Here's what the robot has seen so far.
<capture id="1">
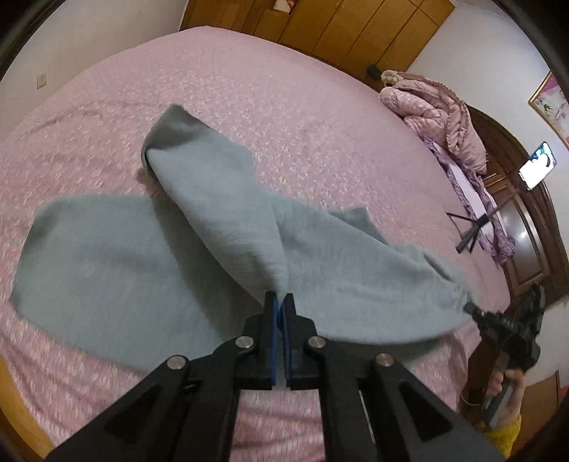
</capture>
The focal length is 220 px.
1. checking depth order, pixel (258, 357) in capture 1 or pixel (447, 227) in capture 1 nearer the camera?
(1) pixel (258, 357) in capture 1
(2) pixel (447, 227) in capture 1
1
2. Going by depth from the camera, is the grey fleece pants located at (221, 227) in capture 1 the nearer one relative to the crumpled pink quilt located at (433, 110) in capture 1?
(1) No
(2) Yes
2
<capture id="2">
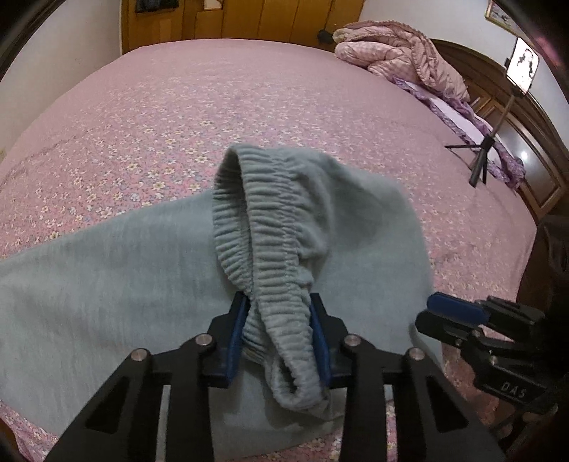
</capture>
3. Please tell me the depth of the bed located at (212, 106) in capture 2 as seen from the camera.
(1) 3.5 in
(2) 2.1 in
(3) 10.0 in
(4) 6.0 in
3
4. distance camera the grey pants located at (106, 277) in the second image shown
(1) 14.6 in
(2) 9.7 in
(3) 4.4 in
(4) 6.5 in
3
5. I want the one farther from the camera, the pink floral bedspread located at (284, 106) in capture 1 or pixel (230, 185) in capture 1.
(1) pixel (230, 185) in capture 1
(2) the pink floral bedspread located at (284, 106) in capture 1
2
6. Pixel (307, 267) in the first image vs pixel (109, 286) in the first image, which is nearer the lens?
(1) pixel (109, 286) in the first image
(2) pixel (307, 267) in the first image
1
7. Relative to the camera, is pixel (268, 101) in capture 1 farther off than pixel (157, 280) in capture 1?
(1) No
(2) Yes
2
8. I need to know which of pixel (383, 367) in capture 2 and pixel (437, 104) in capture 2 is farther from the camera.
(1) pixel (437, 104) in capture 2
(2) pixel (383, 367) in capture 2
1
